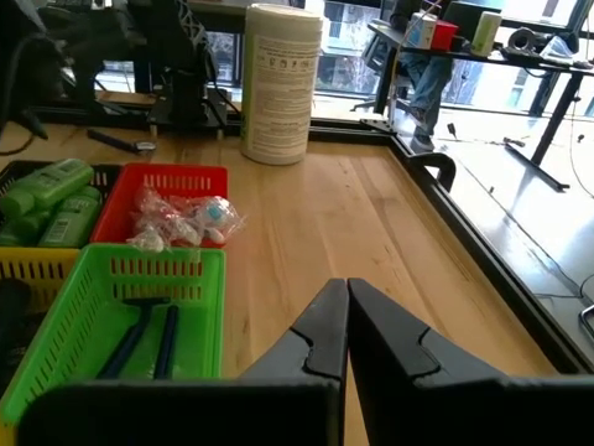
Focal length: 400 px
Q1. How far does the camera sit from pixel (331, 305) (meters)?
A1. 0.08 meters

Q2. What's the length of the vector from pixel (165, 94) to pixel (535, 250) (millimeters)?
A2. 2051 millimeters

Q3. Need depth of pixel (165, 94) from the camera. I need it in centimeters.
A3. 75 centimeters

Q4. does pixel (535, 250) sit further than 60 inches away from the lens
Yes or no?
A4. yes

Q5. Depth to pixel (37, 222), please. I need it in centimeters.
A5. 36 centimeters

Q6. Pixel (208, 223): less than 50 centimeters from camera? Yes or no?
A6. yes

